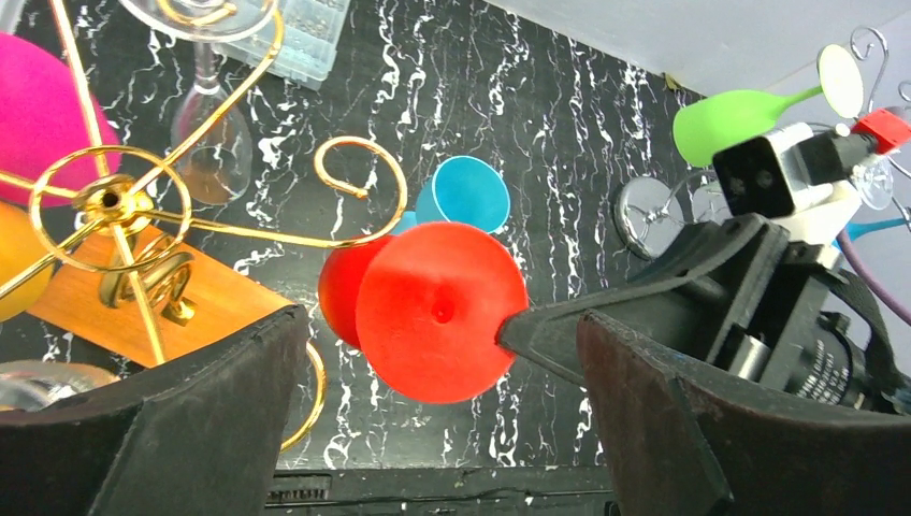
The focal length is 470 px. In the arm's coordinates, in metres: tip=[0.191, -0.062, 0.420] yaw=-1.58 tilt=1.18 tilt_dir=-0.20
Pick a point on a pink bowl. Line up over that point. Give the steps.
Pink bowl: at (42, 126)
Going straight down, the gripper lands at: (397, 331)
Gap right in the image ≈ -0.166 m
Gap up in the image ≈ 0.113 m
Image right, in the arm's axes = (cos(yaw), sin(yaw)) = (cos(-1.58), sin(-1.58)) = (-0.009, -1.000)
Image up, in the arm's axes = (-sin(yaw), cos(yaw)) = (1.000, -0.009)
Move = gap right × image right + gap up × image up = -0.166 × (-0.009, -1.000) + 0.113 × (1.000, -0.009) = (0.114, 0.165) m
New position = tip + move = (0.191, -0.062) + (0.114, 0.165) = (0.305, 0.103) m
Distance to move = √(0.114² + 0.165²) = 0.201 m
Lined up already (within 0.02 m)? 0.201 ≥ 0.02, so no
